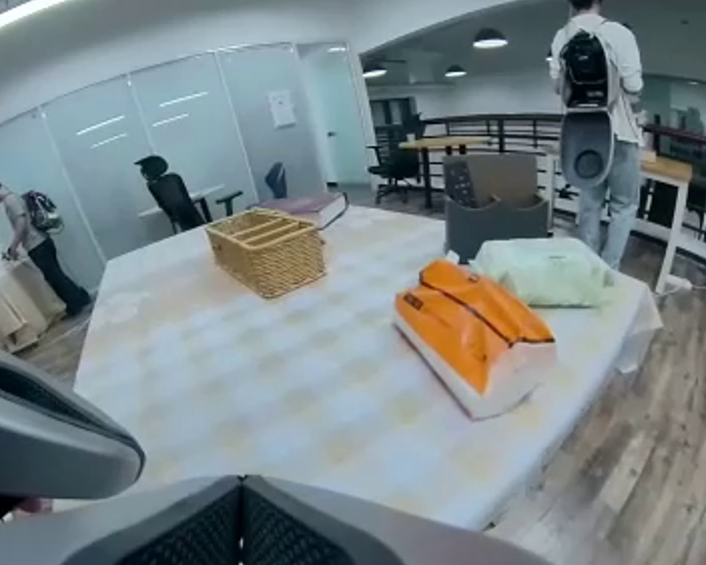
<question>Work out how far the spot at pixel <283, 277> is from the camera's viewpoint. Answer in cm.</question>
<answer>47.8 centimeters.</answer>
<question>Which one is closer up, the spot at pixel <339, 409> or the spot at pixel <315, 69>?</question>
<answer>Going with the spot at pixel <339, 409>.</answer>
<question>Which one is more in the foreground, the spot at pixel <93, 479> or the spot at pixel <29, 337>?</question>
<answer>The spot at pixel <93, 479>, by the look of it.</answer>
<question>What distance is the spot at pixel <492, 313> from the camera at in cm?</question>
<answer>About 26.9 centimeters.</answer>
